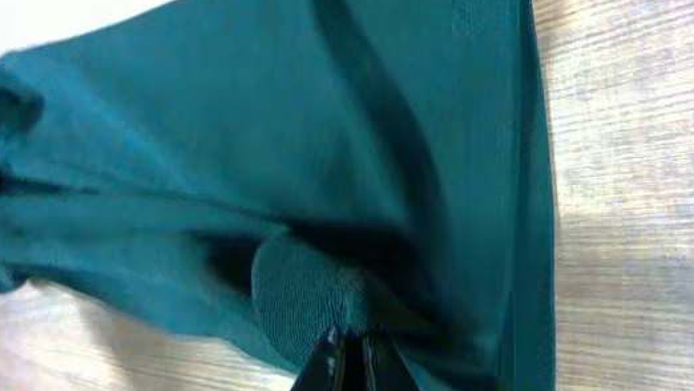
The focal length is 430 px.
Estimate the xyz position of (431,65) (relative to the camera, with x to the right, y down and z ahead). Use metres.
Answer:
(0.031, -0.047, 0.156)

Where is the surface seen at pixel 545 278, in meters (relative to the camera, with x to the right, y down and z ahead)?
(0.066, 0.028, 0.141)

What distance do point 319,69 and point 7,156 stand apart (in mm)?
320

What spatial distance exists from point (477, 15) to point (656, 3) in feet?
0.168

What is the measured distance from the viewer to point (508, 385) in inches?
5.98

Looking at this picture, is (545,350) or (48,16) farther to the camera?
(48,16)

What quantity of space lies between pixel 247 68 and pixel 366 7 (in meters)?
0.072

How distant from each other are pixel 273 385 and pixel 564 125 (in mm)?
193

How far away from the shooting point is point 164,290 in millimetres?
268

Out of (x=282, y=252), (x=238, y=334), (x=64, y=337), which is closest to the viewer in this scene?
(x=282, y=252)

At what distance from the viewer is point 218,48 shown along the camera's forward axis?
22.2cm

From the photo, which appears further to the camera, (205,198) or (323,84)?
(205,198)

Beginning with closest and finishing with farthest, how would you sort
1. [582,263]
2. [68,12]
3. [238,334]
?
[582,263] < [238,334] < [68,12]

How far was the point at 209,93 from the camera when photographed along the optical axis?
0.230 metres

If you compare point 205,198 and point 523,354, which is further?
point 205,198

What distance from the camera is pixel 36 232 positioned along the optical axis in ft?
1.091

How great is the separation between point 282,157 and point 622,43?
5.59 inches

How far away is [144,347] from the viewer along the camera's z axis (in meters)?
0.316

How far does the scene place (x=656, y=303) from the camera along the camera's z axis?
0.124m

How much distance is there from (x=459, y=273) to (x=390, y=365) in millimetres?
90

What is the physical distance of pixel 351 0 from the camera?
172 mm

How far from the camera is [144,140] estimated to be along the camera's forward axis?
10.26 inches

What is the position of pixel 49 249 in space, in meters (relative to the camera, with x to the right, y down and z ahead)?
(-0.218, 0.039, 0.323)
